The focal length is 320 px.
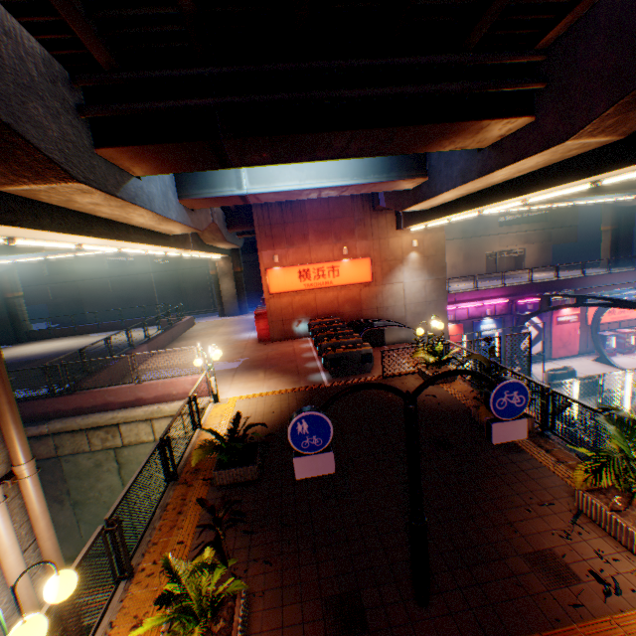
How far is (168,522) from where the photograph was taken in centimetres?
658

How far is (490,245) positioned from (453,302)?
90.1 ft

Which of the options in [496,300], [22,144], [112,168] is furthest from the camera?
[496,300]

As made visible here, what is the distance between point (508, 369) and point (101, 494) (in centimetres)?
1556

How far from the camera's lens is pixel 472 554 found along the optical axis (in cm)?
521

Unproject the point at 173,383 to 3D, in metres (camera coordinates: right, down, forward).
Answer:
(-5.71, 2.57, 12.56)

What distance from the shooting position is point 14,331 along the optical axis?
104ft

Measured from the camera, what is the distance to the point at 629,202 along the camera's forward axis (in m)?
34.5

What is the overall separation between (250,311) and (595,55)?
111 ft

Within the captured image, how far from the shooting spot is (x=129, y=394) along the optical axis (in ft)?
40.8

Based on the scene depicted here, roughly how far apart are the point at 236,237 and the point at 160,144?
2110 cm

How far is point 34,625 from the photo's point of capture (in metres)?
2.92

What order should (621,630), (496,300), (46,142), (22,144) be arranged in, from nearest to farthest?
(621,630) → (22,144) → (46,142) → (496,300)

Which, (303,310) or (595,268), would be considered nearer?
(303,310)

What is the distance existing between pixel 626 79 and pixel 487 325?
23.9 m

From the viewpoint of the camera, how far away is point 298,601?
477 centimetres

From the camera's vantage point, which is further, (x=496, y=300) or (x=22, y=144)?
(x=496, y=300)

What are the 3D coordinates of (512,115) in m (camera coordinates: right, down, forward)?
(4.47, -4.66, 7.32)

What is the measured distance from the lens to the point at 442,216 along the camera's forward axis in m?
14.7

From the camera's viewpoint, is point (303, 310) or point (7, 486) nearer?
point (7, 486)

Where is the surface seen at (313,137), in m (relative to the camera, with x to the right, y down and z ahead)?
(-0.10, -4.04, 7.12)

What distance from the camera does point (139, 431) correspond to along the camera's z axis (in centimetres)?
1253

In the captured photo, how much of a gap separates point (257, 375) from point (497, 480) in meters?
10.5
